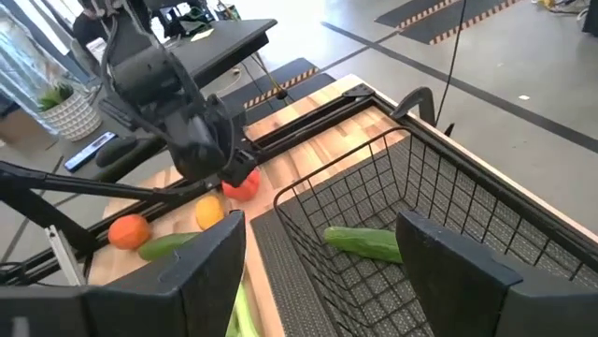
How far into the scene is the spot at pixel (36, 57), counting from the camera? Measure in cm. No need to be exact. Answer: 358 cm
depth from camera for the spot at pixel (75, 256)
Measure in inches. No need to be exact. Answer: 26 in
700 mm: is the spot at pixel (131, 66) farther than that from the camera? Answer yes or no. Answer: No
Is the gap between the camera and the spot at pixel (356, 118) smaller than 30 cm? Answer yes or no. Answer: No
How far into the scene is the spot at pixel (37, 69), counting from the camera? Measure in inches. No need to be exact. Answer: 139 in
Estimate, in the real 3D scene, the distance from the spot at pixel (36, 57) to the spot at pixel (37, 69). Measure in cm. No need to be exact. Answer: 19 cm
